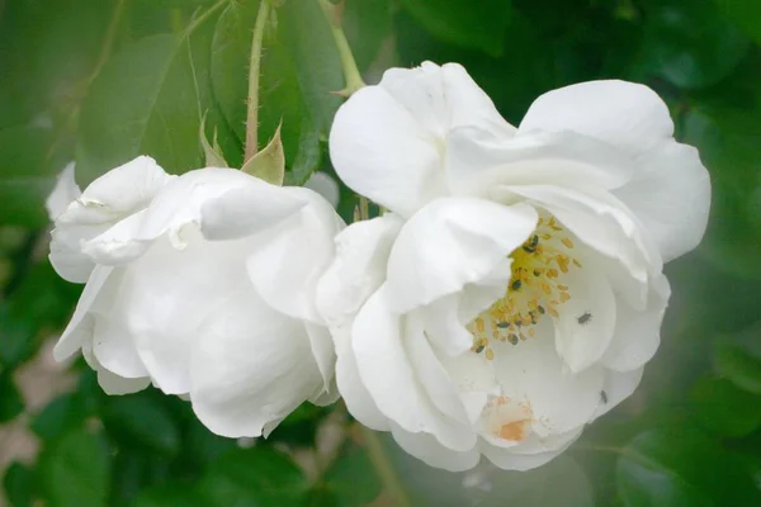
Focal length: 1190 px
The overall length of the rose center seen at x=528, y=289 works out to 28 mm.
The camera is separated from the rose center seen at x=528, y=289 by 226 mm.
